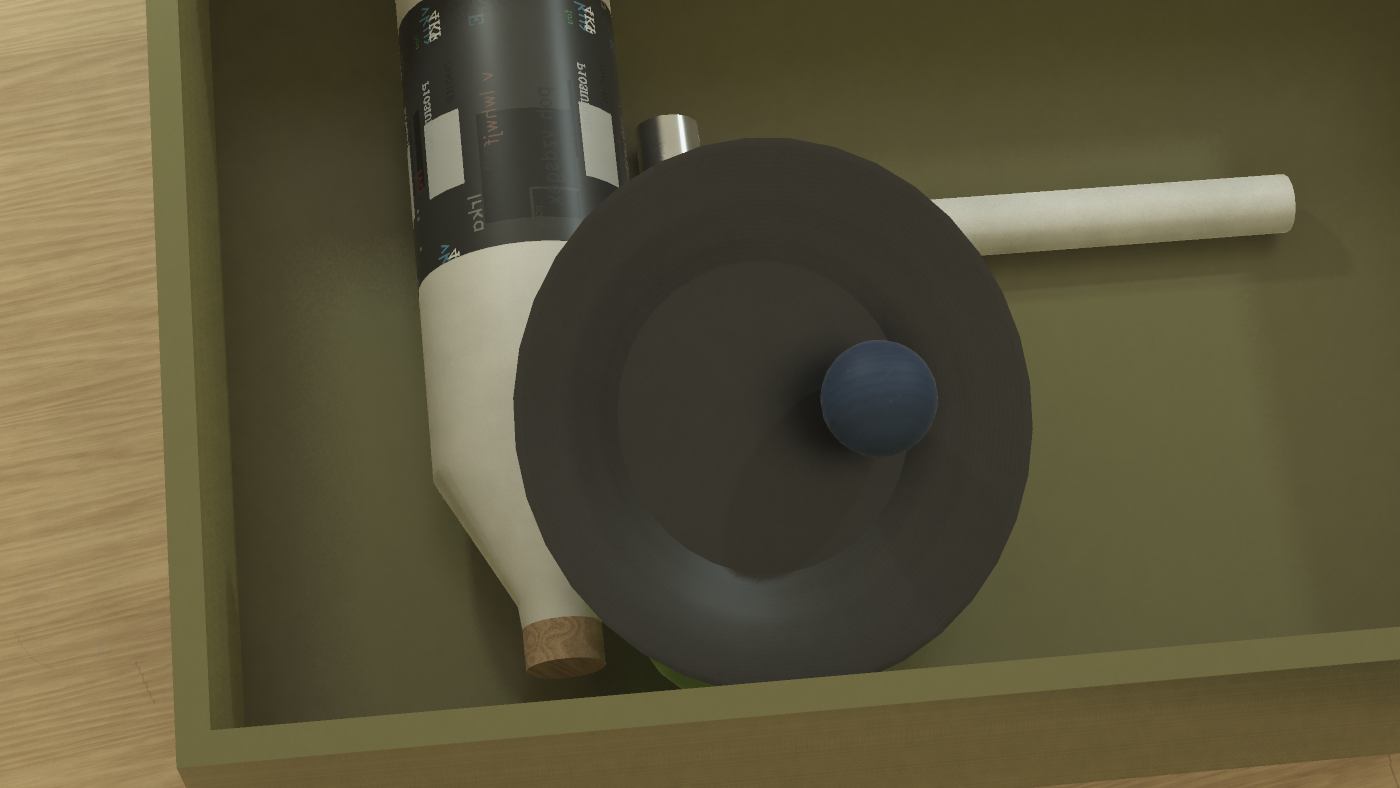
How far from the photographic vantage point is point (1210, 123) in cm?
110.5

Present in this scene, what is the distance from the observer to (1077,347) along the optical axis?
3.482 feet

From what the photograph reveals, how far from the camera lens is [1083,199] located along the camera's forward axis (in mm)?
1058

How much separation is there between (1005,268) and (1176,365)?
0.083 meters

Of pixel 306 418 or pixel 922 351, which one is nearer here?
pixel 922 351

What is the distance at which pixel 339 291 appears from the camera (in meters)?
1.040

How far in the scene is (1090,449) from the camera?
1045 millimetres

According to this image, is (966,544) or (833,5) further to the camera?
(833,5)

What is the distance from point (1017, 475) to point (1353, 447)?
0.190 metres

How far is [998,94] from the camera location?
3.610 ft

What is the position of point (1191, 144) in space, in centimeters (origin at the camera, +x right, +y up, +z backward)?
(21.4, 10.9, -110.0)

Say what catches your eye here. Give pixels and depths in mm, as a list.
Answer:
- bottle [489,249]: 960 mm
- plate [732,432]: 925 mm

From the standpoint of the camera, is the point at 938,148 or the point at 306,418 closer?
the point at 306,418

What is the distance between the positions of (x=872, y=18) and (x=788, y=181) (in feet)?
0.670

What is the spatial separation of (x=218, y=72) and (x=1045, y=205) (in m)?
0.354

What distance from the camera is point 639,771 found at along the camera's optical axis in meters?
0.883

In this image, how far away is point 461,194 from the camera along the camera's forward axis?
3.191 feet

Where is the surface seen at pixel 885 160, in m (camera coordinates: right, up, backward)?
(0.080, 0.100, -1.084)
